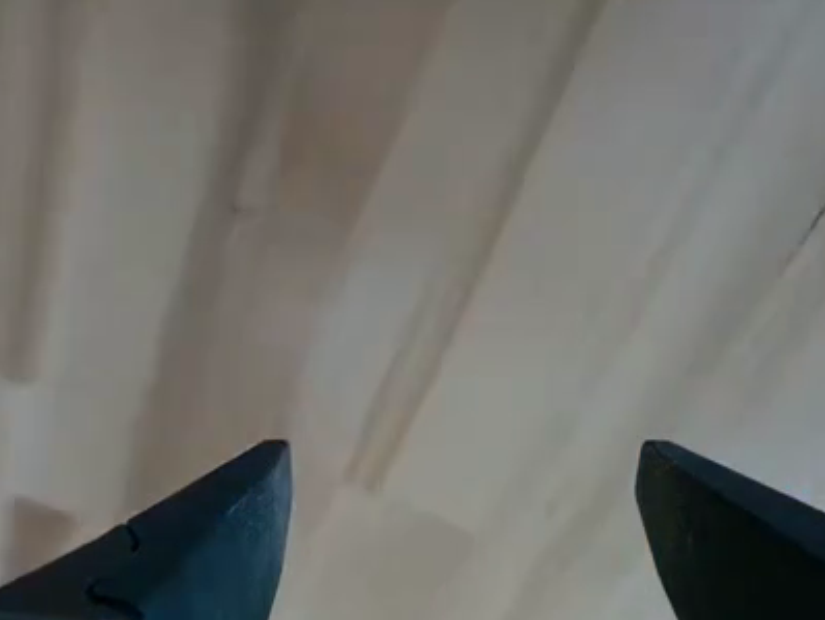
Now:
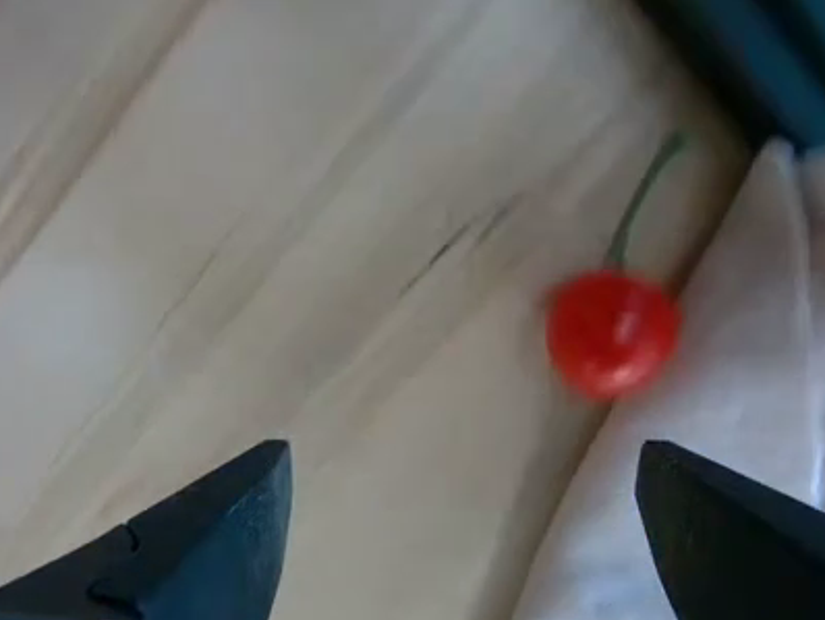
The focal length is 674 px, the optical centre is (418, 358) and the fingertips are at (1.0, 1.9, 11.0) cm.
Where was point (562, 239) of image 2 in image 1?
out of view
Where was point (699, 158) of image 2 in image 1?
out of view
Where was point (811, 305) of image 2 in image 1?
out of view
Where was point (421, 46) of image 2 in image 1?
[780, 25]
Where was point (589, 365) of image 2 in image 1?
out of view
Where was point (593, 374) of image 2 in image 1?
out of view
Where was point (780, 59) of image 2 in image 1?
out of view
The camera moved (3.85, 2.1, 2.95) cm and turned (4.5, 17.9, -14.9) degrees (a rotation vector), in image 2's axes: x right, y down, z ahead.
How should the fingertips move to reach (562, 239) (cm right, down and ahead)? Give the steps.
In image 1: out of view, so can't triangulate
Estimated depth ~ 14.3 cm
Right of the camera = (x - centre x) * depth / focal length = (562 - 418) * 14.3 / 674 = 3.1 cm
Down from the camera = (y - centre y) * depth / focal length = (239 - 358) * 14.3 / 674 = -2.5 cm
Offset = (right, down, depth) - fingertips = (3.1, -2.5, 14.3) - (1.0, 1.9, 11.0) = (2.1, -4.4, 3.3) cm
Between the fingers? no
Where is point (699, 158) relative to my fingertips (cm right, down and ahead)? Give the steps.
In image 1: out of view, so can't triangulate
Estimated depth ~ 14.0 cm
Right of the camera = (x - centre x) * depth / focal length = (699 - 418) * 14.0 / 674 = 5.8 cm
Down from the camera = (y - centre y) * depth / focal length = (158 - 358) * 14.0 / 674 = -4.2 cm
Offset = (right, down, depth) - fingertips = (5.8, -4.2, 14.0) - (1.0, 1.9, 11.0) = (4.8, -6.1, 3.0) cm
Between the fingers? no
